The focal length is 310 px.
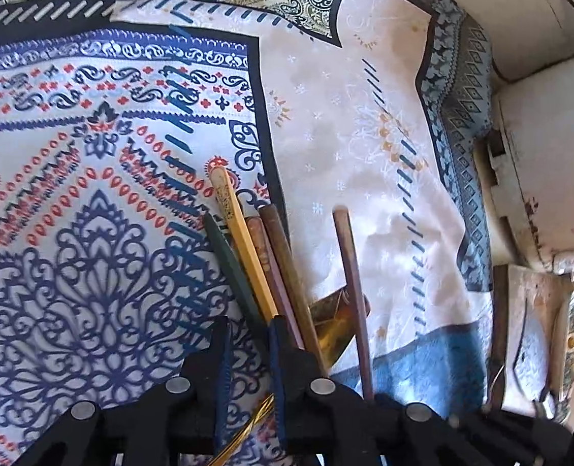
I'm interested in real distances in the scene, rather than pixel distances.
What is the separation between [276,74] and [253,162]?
6.0 centimetres

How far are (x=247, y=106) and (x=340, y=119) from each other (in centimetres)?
6.0

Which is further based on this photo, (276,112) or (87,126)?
(276,112)

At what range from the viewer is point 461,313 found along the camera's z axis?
20.2 centimetres

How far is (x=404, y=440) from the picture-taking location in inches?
2.47

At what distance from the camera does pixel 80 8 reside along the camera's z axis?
0.358 feet

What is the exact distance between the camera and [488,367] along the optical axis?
0.797ft

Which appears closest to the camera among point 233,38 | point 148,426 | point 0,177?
point 148,426

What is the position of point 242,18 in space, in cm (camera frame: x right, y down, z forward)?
(-2.3, -12.6, 15.0)

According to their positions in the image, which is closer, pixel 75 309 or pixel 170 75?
pixel 75 309

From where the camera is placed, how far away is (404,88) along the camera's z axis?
9.23 inches

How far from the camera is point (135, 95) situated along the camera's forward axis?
0.120 metres

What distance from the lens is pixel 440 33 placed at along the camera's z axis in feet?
0.721

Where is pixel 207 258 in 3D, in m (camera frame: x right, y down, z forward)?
(-0.032, 0.010, 0.125)

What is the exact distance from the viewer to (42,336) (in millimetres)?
86

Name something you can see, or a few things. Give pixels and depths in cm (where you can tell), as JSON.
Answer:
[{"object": "mauve chopstick", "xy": [353, 287], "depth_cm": 12.9}, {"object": "white rice cooker", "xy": [569, 165]}]

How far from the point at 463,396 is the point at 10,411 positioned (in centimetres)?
29.8

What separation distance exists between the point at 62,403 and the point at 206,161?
12.1 centimetres
